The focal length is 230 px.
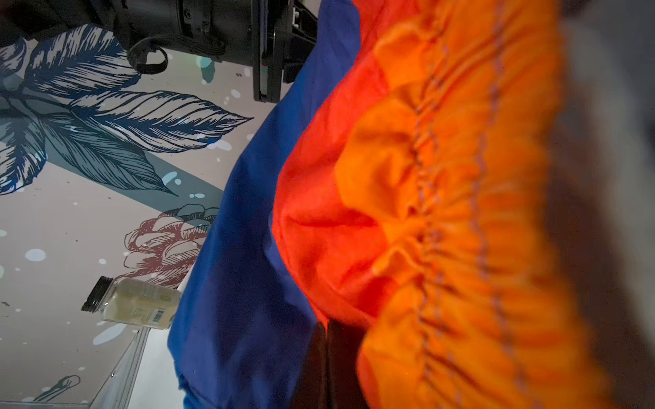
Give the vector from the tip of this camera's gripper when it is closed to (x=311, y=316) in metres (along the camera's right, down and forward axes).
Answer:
(-0.007, 0.008, 0.029)

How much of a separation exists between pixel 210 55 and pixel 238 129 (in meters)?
0.22

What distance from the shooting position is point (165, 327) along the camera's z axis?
13.67 inches

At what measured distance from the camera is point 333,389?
6.2cm

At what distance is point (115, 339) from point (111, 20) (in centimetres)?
58.0

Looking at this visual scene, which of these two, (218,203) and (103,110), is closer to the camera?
(103,110)

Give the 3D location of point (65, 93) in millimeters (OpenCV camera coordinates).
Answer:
(-364, -141, 320)

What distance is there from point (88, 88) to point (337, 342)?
46.6cm

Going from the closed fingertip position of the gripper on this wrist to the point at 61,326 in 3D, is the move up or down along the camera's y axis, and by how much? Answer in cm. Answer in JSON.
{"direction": "down", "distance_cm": 17.4}

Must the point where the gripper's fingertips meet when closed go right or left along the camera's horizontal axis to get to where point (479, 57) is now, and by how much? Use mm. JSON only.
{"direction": "right", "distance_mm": 34}

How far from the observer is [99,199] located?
38.2 cm

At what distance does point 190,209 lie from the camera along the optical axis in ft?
1.45

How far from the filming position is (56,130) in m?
0.33

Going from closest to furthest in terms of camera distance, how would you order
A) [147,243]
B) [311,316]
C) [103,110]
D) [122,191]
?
1. [311,316]
2. [103,110]
3. [122,191]
4. [147,243]

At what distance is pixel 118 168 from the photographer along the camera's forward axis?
0.38m

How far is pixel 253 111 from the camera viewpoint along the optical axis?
417 mm

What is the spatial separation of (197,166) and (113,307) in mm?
229

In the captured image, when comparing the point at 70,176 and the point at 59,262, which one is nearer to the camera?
the point at 70,176

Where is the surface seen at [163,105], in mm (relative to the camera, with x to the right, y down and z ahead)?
(-259, -143, 364)

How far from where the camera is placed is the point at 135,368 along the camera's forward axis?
1.220ft

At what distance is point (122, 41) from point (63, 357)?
0.62m

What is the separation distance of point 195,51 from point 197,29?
0.02 m

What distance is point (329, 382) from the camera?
0.06 metres

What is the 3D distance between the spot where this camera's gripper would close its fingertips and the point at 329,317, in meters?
0.007

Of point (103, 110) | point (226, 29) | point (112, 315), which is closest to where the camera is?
point (226, 29)

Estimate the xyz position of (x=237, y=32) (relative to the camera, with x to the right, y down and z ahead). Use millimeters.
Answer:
(-74, -132, 192)
